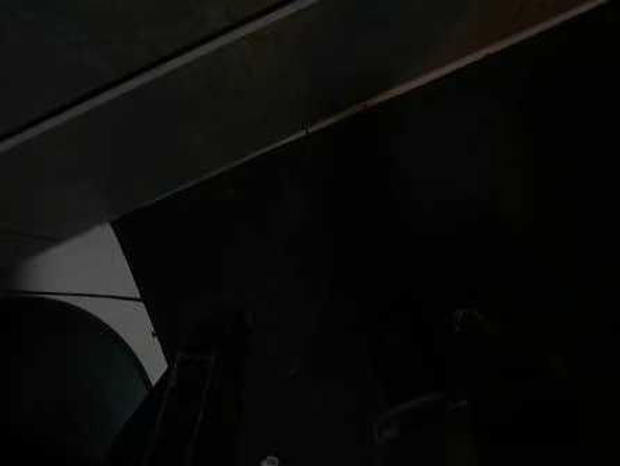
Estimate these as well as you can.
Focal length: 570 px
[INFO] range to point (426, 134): 62.2 cm
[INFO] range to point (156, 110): 38.9 cm
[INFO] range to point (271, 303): 62.7 cm
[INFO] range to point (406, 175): 62.1 cm
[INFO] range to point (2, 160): 36.1 cm
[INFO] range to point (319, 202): 62.8 cm
